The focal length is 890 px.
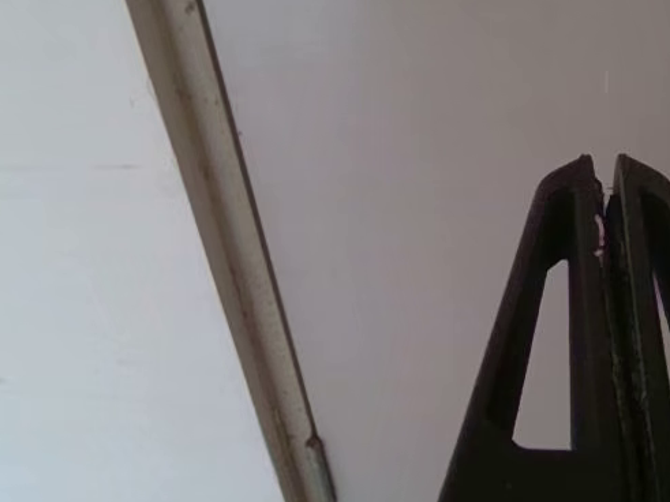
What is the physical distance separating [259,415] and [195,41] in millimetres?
335

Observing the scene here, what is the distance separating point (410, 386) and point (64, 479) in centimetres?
33.7

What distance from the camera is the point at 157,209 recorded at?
0.658 m

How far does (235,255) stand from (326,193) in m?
0.096

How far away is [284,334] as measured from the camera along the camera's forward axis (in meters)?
0.759

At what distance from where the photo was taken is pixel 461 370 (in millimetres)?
756

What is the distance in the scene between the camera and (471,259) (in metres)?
0.677

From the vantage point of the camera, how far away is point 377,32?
0.570m

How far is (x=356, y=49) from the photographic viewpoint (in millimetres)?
580

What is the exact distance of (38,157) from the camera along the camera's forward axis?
0.646 meters

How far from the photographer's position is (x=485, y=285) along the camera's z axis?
0.691 meters

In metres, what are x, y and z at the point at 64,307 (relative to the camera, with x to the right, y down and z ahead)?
(-0.201, 0.042, 0.739)

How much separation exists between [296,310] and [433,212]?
0.497 ft

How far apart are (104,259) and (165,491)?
282 millimetres

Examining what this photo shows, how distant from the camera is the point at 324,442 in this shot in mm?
844

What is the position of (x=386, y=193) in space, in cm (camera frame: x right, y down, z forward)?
(3.7, -4.2, 65.0)

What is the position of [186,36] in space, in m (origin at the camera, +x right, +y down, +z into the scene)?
(-0.093, -0.138, 0.598)
